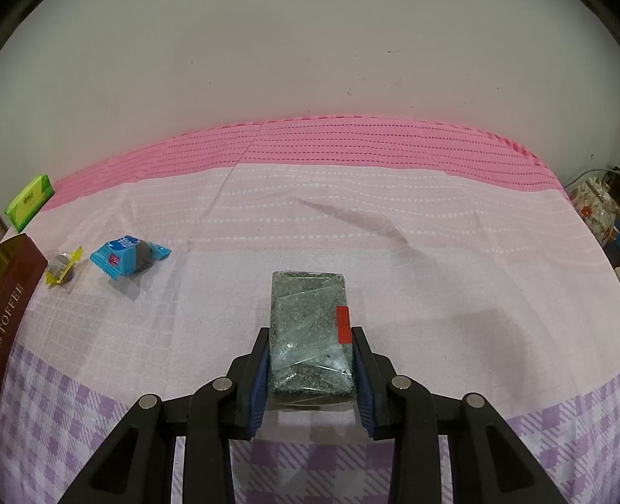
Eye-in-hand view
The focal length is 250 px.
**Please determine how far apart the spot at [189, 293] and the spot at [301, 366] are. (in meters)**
Roughly 0.122 m in a straight line.

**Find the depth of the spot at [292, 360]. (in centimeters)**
Close to 9.9 cm.

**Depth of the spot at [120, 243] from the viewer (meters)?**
Depth: 0.166 m.

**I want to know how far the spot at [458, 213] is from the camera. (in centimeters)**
The spot at [458, 213] sits about 25.8 cm away.

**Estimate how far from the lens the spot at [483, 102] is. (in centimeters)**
It's roughly 32.0 cm from the lens.

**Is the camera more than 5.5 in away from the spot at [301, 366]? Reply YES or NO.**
NO

